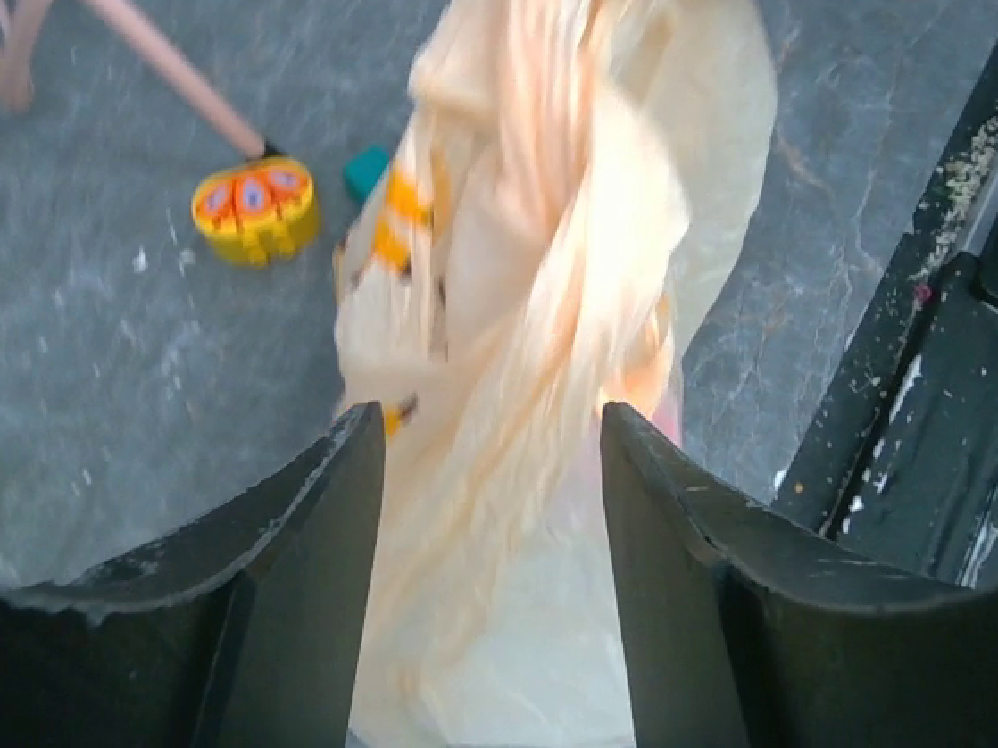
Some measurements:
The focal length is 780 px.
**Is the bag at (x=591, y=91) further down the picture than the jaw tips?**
No.

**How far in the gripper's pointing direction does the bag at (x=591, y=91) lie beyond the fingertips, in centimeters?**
The bag at (x=591, y=91) is 8.7 centimeters ahead.

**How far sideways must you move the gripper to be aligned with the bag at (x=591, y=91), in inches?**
It comes to 1.0 inches to the right.

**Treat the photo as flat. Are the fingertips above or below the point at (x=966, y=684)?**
In the photo, the fingertips are above the point at (x=966, y=684).

